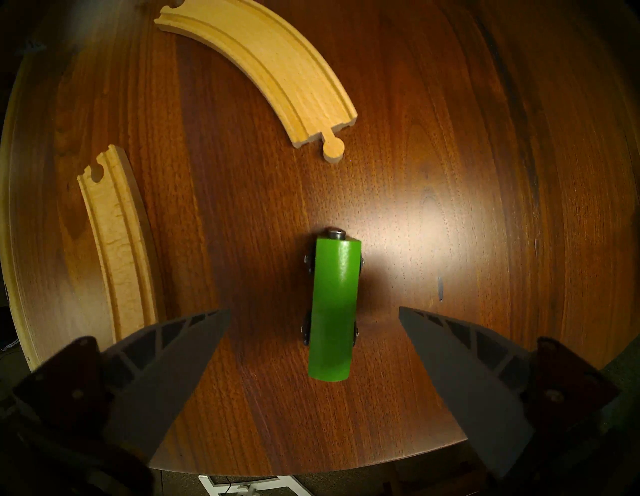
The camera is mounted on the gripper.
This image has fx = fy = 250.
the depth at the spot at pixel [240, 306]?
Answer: Approx. 0.154 m
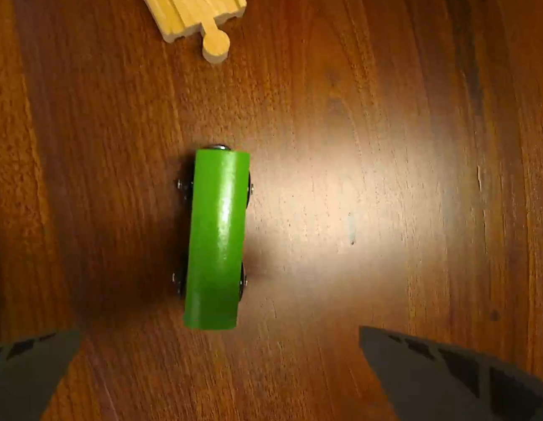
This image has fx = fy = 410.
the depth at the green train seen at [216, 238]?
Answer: Approx. 0.161 m
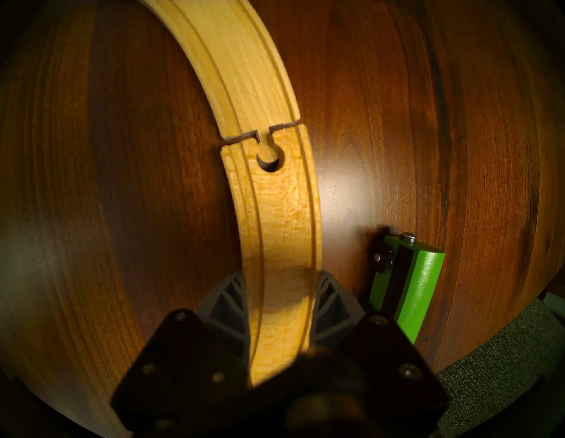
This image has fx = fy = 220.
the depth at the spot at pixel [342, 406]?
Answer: Approx. 0.042 m
